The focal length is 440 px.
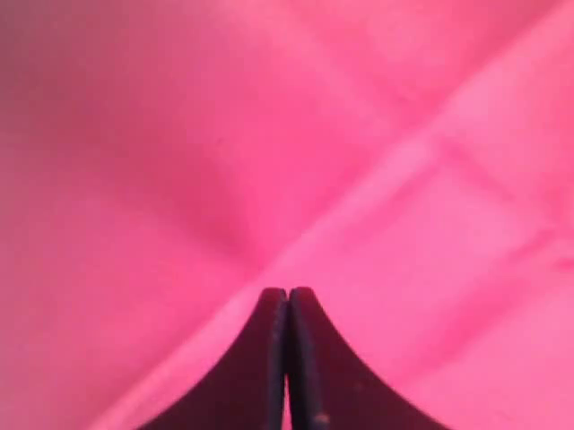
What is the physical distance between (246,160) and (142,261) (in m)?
0.051

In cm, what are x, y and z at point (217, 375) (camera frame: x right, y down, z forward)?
(-1.1, 3.0, 7.5)

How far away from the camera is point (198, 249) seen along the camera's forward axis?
0.497ft

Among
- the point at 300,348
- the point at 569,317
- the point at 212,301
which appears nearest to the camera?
the point at 300,348

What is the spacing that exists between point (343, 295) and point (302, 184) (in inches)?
1.49

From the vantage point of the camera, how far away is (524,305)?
5.10 inches

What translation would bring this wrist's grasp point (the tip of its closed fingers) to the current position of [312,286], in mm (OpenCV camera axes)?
(7, -5, 23)

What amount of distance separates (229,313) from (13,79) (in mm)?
113

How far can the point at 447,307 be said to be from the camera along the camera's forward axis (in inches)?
5.26

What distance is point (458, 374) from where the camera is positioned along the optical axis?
0.132 metres

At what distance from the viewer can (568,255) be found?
0.419 ft

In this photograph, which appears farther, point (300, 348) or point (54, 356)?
point (54, 356)

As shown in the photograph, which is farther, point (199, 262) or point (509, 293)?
point (199, 262)

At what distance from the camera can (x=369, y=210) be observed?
140mm

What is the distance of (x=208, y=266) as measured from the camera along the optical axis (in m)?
0.150

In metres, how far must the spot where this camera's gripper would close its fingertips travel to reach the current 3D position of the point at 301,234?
0.033

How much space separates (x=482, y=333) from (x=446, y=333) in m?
0.010

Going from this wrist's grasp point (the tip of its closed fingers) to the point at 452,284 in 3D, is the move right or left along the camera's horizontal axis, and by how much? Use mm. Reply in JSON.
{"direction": "right", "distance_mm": 49}

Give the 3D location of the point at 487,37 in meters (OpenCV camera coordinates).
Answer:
(0.061, -0.048, 0.135)

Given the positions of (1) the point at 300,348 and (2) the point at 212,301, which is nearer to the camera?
(1) the point at 300,348

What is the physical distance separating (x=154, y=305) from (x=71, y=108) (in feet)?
0.255

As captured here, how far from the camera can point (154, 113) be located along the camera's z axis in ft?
0.516

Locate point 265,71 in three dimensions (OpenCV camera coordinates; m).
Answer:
(-0.007, -0.043, 0.150)

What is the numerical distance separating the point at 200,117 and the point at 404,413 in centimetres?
11.7

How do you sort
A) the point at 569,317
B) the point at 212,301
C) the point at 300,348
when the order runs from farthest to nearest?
the point at 212,301 > the point at 569,317 > the point at 300,348

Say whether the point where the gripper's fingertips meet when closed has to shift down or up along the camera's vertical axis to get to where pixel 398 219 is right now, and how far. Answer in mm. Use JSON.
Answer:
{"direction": "up", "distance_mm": 27}

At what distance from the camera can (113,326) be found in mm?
157
